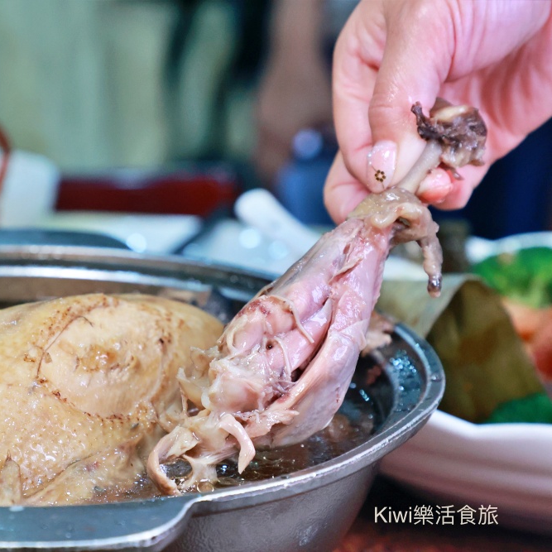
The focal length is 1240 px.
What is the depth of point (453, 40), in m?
0.424
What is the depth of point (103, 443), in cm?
38.6
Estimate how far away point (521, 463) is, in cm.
39.9
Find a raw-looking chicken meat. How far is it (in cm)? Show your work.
Location: (309, 323)
Edges: (167, 492), (478, 117)
Apparent span = sqrt((478 - 167)^2 + (492 - 117)^2) = 487 px
Actual span: about 15.1 cm
Distance from the camera = focal length * actual span / apparent span = 1240 * 15.1 / 487 = 38.4 cm
